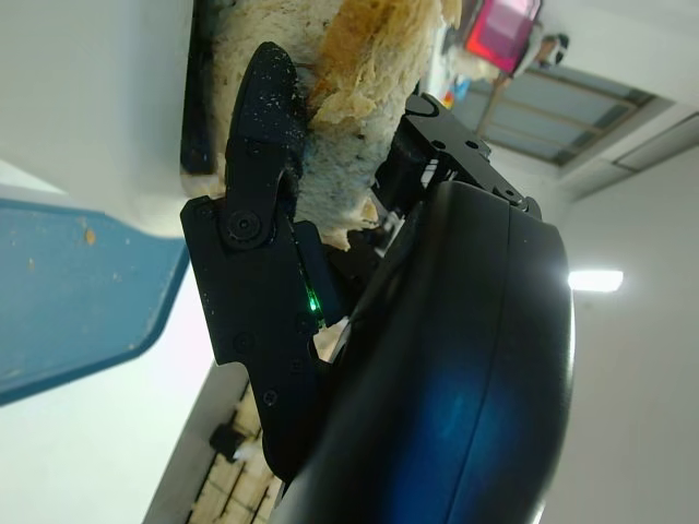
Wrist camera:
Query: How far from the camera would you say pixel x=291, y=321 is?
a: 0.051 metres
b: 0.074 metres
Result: b
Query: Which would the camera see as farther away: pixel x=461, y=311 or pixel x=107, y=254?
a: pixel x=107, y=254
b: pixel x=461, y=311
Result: a
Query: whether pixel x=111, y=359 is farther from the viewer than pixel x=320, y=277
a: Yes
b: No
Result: a
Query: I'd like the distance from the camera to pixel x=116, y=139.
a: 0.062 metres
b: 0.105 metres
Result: b
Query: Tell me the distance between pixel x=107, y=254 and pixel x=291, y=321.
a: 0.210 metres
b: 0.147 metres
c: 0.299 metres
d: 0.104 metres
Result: c
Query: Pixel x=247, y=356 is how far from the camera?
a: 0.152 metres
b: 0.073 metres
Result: b
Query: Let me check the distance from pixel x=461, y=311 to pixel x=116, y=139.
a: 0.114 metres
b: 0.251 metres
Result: a
